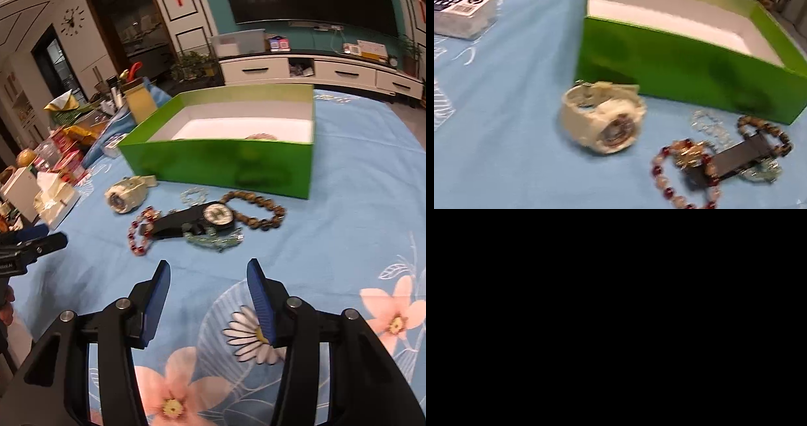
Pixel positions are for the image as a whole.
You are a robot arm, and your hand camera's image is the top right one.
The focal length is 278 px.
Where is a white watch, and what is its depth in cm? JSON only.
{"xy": [604, 119], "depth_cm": 18.8}
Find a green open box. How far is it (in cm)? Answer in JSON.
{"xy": [688, 69], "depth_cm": 23.3}
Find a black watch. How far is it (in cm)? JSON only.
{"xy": [737, 160], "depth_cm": 20.5}
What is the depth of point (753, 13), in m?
0.358
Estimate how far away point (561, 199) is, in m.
0.186
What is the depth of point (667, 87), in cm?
25.2
